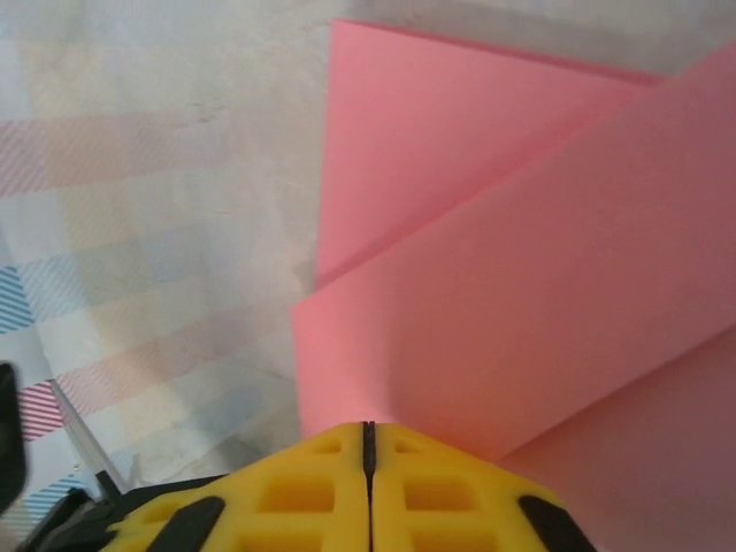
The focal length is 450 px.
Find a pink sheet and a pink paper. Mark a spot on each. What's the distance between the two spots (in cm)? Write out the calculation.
Pink sheet: pixel (430, 114), depth ≈ 7.7 cm
Pink paper: pixel (566, 282), depth ≈ 6.8 cm
Difference across the image ≈ 3.5 cm
Depth difference = 7.7 - 6.8 = 0.9 cm
Total distance = √(difference across the image² + depth difference²) = √(3.5² + 0.9²) = 3.6 cm
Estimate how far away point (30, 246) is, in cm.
40.9
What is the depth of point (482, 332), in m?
0.081
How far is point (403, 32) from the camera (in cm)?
7.6
